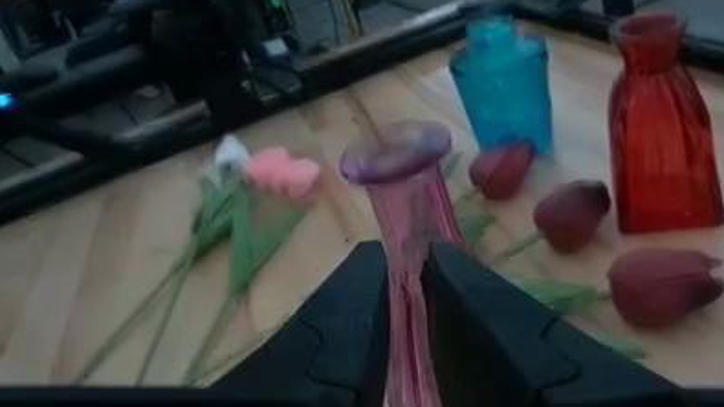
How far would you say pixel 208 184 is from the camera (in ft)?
1.791

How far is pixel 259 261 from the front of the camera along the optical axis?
16.41 inches

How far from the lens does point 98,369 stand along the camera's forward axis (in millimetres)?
375

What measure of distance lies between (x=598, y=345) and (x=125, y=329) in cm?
38.9

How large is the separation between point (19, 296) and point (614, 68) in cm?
54.5

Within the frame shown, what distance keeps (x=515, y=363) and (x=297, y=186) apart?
424 mm

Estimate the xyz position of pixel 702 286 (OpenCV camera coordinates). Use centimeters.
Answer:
(14.9, 3.6, 26.3)

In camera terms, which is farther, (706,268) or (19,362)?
(19,362)

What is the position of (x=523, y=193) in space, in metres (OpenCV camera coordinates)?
(0.107, -0.007, 0.394)

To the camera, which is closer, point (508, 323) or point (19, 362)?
point (508, 323)

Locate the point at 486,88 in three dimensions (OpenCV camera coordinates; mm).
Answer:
(87, -80, 409)

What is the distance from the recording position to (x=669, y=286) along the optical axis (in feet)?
0.859

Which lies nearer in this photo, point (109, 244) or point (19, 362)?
point (19, 362)

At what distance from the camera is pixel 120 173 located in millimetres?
668

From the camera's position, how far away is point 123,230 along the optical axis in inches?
21.38

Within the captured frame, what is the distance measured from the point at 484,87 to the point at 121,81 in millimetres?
773

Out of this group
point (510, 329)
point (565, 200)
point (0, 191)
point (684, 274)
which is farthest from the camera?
point (0, 191)

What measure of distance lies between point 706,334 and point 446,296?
0.728 feet

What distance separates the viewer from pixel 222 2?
1.991 ft

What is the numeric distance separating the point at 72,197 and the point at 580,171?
0.542m

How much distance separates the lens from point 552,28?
0.644 metres

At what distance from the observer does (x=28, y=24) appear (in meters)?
4.852

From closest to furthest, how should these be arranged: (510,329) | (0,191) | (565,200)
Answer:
(510,329) → (565,200) → (0,191)
